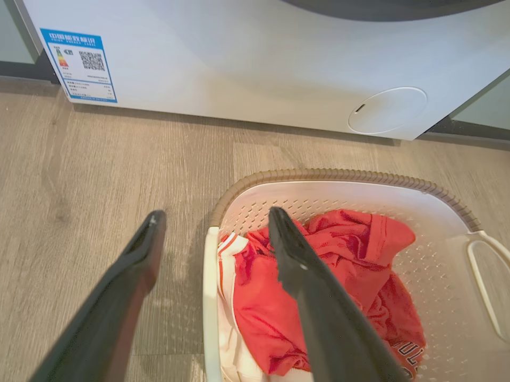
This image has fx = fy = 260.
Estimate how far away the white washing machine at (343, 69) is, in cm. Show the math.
True size ≈ 59.9 cm
Endpoints: (54, 69), (506, 69)
Size in the image = 506 − 54 = 452 px
Depth = focal length × true size / size in the image = 260 × 59.9 / 452 = 34.5 cm
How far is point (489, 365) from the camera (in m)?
0.23
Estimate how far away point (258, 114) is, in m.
0.41
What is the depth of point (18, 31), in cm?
29.1
